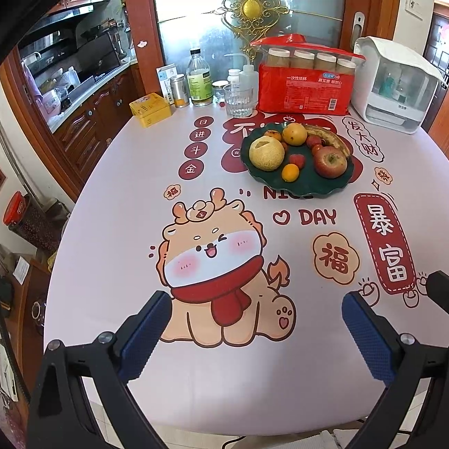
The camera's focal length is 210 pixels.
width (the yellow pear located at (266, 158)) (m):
0.066
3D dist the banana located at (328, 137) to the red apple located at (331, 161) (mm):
95
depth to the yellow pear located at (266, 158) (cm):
36.7
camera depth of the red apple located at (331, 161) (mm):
368
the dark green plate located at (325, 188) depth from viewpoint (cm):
38.2
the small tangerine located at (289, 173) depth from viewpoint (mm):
376
